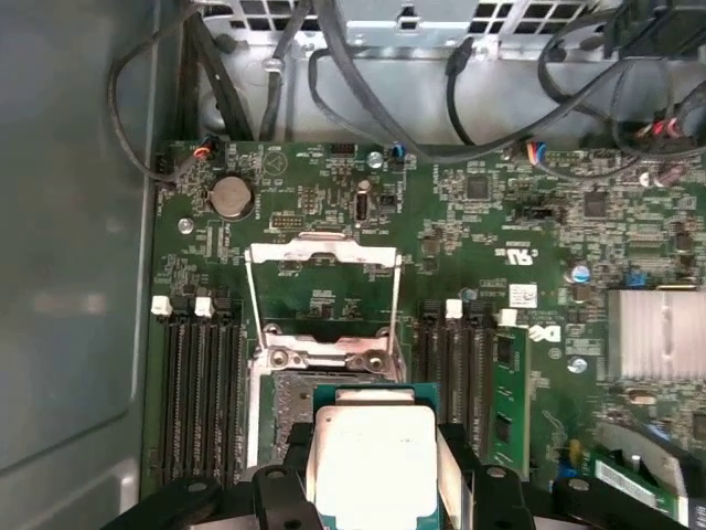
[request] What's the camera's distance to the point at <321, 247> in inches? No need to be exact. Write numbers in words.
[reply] Eight inches
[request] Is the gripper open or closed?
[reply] It is closed around the chip it is holding.
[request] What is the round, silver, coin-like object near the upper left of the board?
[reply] A coin cell battery
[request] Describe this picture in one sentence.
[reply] A black gripper holds a processor with a pale metal top over a green circuit board inside a metal computer case, with dark cables running along the top.
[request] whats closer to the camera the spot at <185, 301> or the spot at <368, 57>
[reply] The spot at <185, 301>
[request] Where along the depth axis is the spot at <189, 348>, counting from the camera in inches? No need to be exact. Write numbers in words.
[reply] Eight inches
